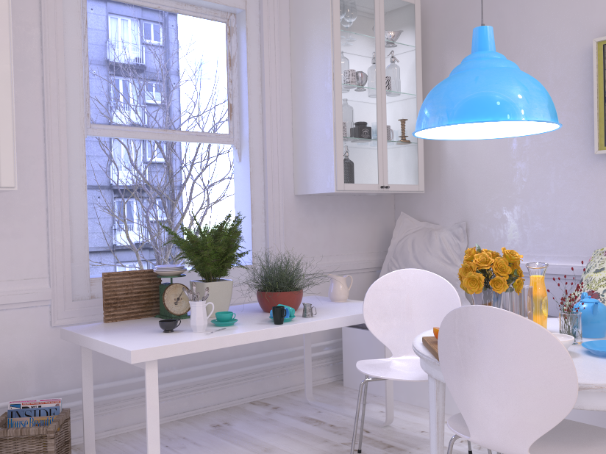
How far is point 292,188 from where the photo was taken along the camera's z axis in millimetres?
4176

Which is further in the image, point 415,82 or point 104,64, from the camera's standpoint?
point 415,82

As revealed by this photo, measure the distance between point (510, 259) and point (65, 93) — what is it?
2.28 m

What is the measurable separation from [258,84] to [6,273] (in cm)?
185

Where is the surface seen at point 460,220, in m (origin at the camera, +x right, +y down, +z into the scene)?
(1.05, -0.04, 4.34)

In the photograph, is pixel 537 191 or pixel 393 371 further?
pixel 537 191

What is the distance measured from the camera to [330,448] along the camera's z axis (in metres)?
3.06

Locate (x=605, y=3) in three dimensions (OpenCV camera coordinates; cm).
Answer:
(165, -122, 355)

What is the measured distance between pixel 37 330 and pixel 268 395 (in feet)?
4.69

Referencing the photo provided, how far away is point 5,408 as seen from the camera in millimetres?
3073

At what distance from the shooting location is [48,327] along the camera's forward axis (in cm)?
320

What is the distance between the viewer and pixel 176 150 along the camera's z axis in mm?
7392

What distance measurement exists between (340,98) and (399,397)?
5.93 ft

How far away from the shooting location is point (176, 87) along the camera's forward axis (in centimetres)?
382

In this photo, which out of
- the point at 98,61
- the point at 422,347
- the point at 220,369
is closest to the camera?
the point at 422,347

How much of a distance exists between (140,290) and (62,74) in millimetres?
1143

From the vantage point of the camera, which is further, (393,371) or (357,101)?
(357,101)

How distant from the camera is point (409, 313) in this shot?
2982 mm

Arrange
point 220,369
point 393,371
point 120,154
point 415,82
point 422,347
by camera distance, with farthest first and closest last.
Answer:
point 120,154
point 415,82
point 220,369
point 393,371
point 422,347

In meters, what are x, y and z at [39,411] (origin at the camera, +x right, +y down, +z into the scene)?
(-1.14, 0.80, 2.84)

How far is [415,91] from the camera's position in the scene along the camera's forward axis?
171 inches

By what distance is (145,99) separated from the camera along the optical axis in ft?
12.1

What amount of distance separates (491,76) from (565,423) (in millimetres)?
1210
